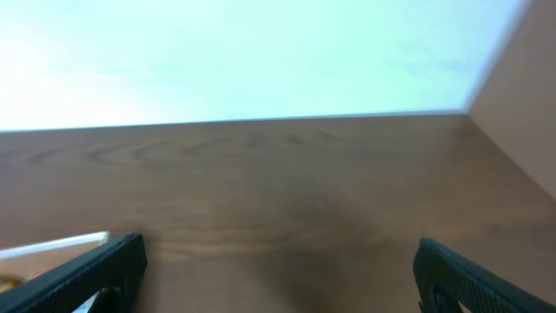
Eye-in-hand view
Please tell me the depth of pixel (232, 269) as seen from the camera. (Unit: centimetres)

Approximately 41.1cm.

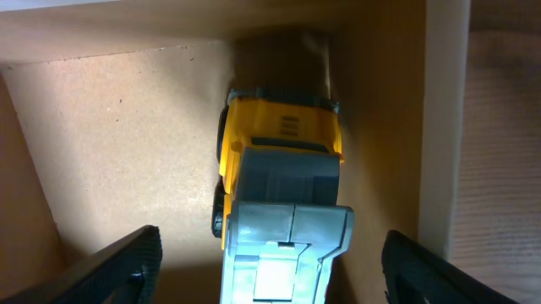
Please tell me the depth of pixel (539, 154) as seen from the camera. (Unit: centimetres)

Approximately 19.0cm.

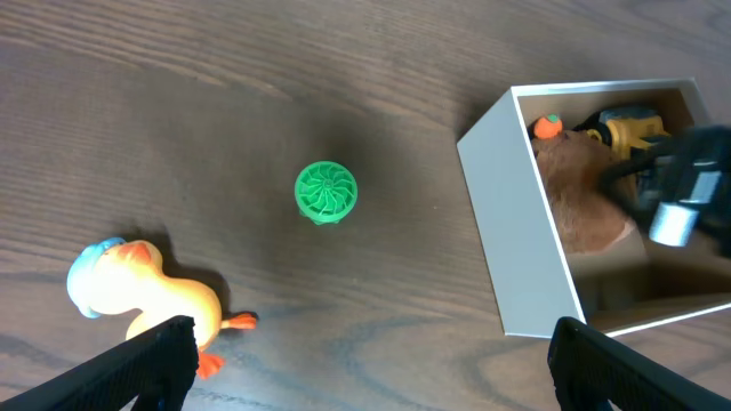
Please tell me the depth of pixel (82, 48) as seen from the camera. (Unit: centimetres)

Approximately 32.6cm.

